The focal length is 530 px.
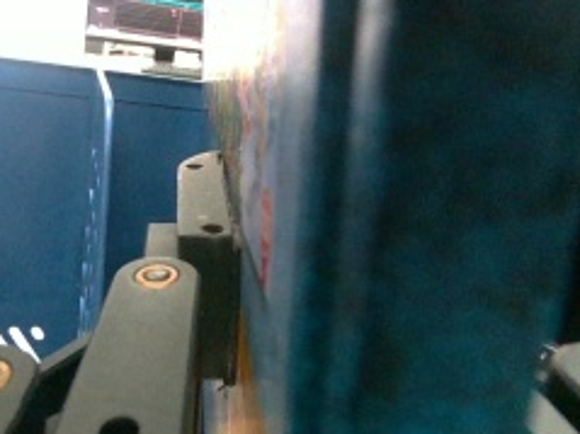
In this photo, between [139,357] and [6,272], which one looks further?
[6,272]

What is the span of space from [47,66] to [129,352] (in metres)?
0.192

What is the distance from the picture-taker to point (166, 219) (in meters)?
0.261

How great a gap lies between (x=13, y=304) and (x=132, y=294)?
0.702 ft

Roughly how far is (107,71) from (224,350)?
0.563 ft

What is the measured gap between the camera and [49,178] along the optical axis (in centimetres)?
23.2

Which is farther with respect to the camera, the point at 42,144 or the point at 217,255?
the point at 42,144

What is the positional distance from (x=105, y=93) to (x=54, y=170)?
0.072 metres

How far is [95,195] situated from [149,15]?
1630 millimetres

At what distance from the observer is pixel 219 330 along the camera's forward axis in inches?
3.71

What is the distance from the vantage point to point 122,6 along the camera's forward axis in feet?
5.180

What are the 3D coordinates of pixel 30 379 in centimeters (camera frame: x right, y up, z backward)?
(-3.0, -1.9, -5.8)

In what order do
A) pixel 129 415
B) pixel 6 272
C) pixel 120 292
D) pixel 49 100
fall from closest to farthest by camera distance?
pixel 129 415 < pixel 120 292 < pixel 49 100 < pixel 6 272

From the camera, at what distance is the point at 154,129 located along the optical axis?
24.3 cm

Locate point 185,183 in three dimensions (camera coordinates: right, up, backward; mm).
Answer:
(-23, 8, -114)

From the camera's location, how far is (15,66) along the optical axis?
8.21 inches

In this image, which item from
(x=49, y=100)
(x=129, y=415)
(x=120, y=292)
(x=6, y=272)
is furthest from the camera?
(x=6, y=272)

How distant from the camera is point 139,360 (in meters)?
0.061

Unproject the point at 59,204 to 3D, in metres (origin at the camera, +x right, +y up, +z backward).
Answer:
(-0.110, 0.006, -0.238)

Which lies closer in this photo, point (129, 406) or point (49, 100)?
point (129, 406)

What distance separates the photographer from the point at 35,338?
26.2 cm

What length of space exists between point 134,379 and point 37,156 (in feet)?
0.653

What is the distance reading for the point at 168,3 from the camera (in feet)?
5.451
